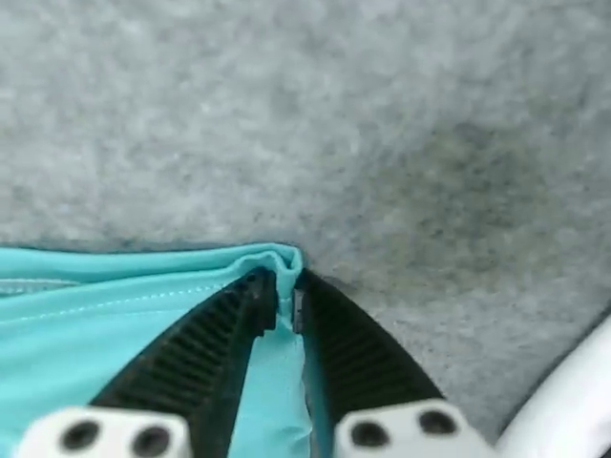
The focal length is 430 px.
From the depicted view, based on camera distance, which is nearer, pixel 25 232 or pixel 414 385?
pixel 414 385

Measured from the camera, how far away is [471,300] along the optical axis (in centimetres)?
15.9

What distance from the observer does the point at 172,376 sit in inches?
3.55

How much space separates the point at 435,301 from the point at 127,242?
4.31 inches

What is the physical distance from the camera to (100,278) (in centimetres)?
13.4

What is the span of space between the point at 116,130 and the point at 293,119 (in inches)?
1.93

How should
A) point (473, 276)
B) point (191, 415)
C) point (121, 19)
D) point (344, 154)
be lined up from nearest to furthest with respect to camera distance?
point (191, 415) → point (121, 19) → point (344, 154) → point (473, 276)

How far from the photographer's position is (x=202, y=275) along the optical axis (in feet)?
0.45

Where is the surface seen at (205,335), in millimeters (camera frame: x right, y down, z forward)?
(-22, 26, 103)

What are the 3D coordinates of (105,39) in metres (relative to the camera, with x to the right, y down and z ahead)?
(-0.048, -0.046, 0.108)

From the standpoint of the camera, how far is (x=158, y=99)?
0.12 m

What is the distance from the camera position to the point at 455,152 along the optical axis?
127 millimetres

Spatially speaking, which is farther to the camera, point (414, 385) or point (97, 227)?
point (97, 227)

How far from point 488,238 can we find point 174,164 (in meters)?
0.10

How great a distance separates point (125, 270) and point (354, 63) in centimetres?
9.0

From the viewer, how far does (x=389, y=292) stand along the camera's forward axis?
15.7 cm

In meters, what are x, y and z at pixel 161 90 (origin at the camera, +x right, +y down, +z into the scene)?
(-0.036, -0.035, 0.115)

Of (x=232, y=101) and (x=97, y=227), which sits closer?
(x=232, y=101)

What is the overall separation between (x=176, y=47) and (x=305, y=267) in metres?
0.08

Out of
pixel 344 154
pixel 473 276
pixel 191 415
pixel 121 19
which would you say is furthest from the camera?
pixel 473 276

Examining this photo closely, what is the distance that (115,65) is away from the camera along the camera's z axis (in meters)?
0.11

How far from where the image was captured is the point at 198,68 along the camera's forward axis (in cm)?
11.2

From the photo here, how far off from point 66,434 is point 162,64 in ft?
0.28
